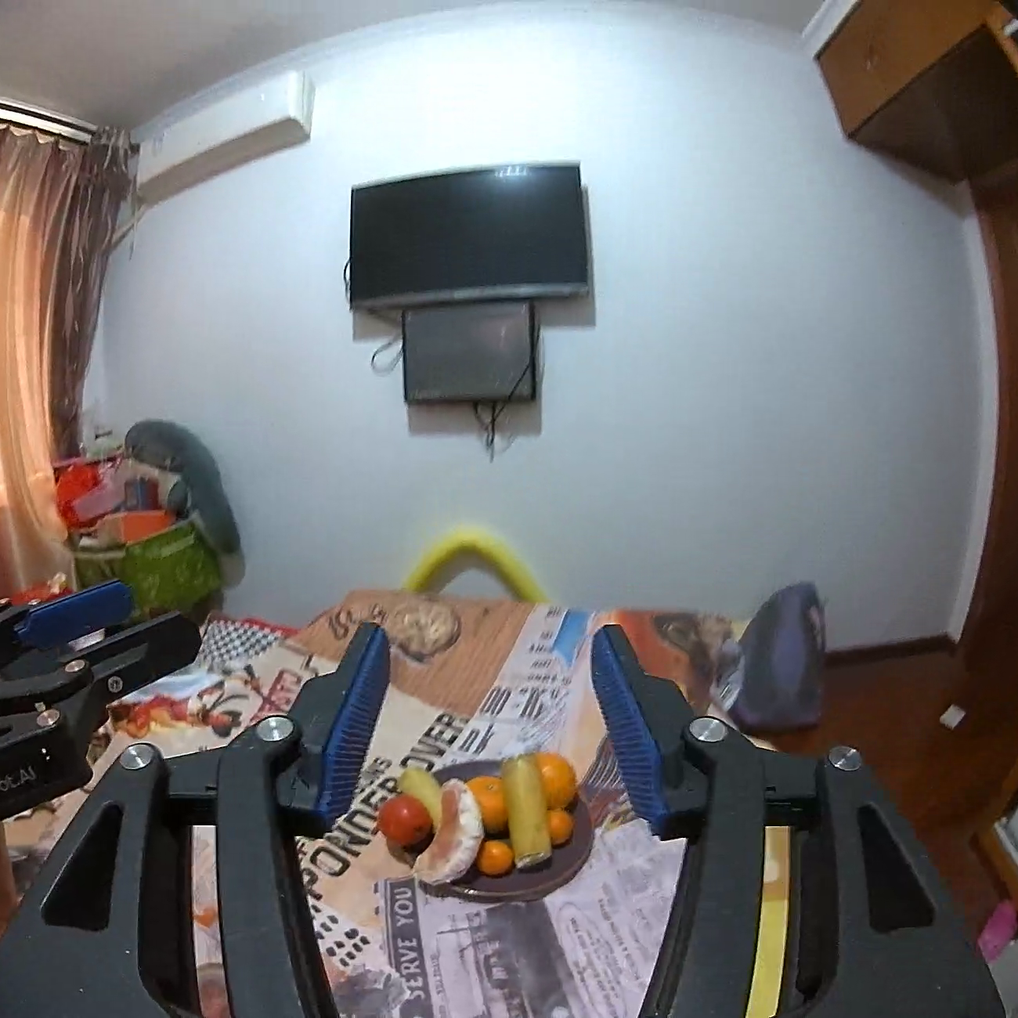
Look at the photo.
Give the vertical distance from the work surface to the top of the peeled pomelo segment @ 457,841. Around 6.2 centimeters.
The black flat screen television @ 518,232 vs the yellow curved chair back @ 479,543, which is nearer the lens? The black flat screen television.
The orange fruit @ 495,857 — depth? Around 35.4 centimeters.
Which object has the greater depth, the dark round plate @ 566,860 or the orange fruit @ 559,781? The orange fruit.
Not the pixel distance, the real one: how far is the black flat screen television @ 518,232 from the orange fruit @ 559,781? Around 137.1 centimeters.
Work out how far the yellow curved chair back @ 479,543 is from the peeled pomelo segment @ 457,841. Around 120.3 centimeters.
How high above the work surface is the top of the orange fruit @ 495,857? Around 2.9 centimeters.
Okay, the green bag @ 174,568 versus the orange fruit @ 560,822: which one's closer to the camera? The orange fruit.
